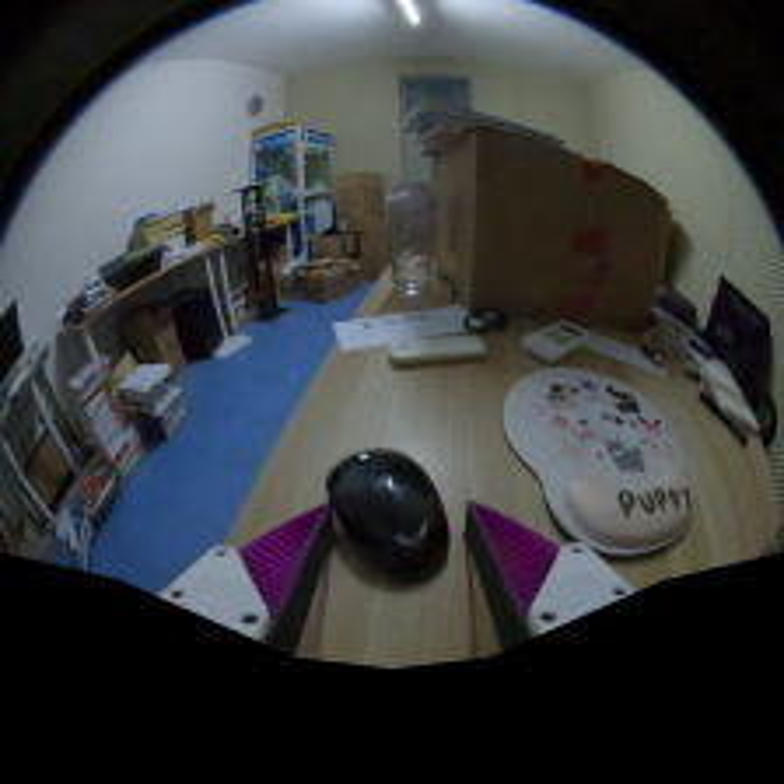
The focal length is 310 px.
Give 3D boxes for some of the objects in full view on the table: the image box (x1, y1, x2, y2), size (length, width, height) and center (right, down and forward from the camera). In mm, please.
black computer mouse: [326, 448, 448, 578]; [83, 58, 43]; [-1, 78, 182] mm

